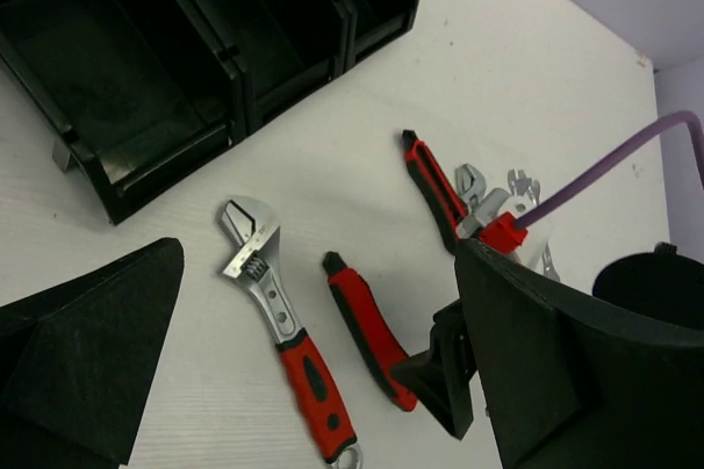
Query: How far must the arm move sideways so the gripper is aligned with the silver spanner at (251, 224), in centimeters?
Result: 6.2 left
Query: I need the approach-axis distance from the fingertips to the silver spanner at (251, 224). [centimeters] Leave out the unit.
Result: 13.3
